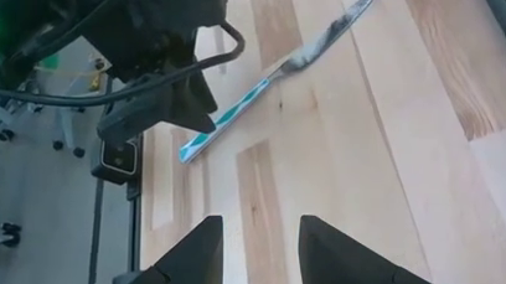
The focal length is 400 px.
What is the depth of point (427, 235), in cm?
23.7
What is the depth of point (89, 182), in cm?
234.1
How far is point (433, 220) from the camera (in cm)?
23.7
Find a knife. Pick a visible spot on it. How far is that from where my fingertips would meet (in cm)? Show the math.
Where the fingertips would meet: pixel (261, 229), depth ≈ 10.9 cm
Knife: pixel (310, 51), depth ≈ 35.1 cm
Forward = object depth − fingertip depth = 35.1 − 10.9 = 24.2 cm
Right of the fingertips ≈ 6.7 cm
Down from the fingertips ≈ -11.4 cm
Straight-line distance = √(forward² + right² + down²) = √(24.2² + 6.7² + (-11.4)²) = 27.6 cm
